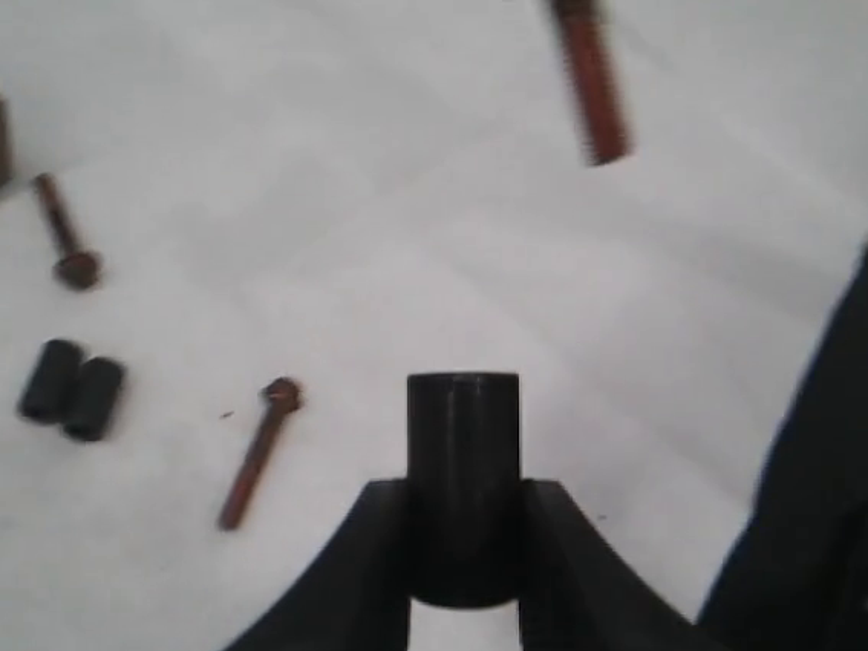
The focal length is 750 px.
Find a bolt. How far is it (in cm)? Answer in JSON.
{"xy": [285, 397], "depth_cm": 35.8}
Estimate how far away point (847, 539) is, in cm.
43.9
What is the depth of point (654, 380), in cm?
45.5
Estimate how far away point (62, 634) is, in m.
0.284
